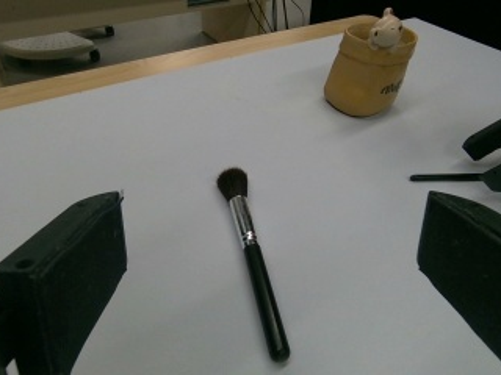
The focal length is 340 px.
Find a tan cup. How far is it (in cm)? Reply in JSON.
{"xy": [364, 82], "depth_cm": 34.4}
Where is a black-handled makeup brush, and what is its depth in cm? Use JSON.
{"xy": [232, 178], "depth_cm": 27.3}
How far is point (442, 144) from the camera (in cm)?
34.3
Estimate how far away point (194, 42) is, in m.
1.97
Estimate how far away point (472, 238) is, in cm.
7.6
